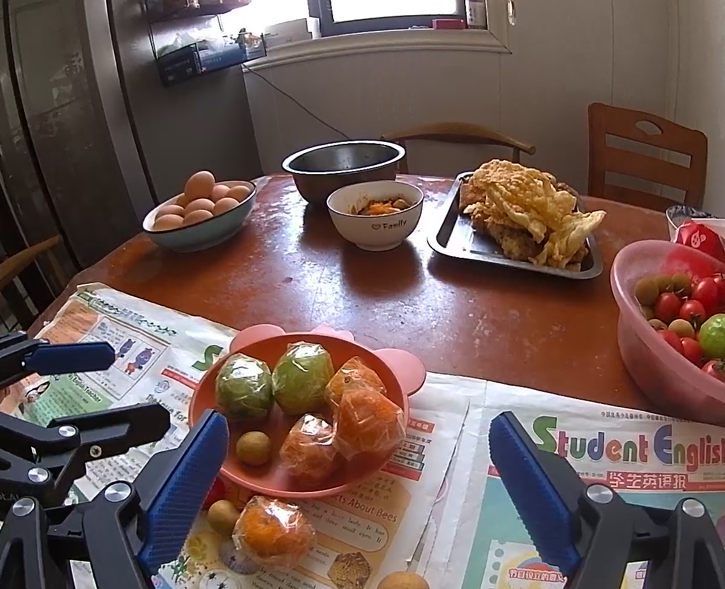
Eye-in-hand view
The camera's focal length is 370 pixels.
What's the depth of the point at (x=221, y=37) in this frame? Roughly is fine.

0.77m.

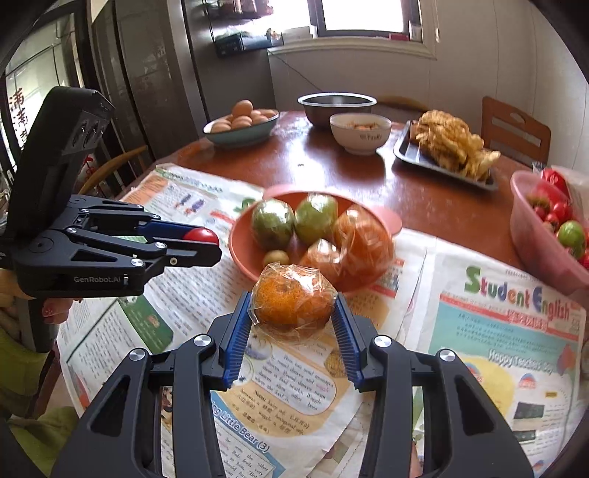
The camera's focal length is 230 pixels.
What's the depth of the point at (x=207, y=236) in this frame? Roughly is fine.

0.16m.

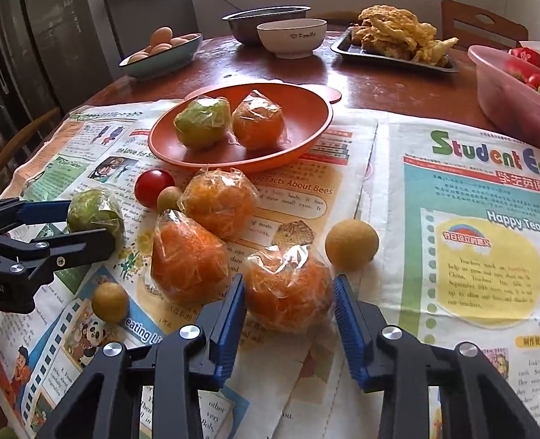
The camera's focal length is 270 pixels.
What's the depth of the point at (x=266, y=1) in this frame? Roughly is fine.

0.90m.

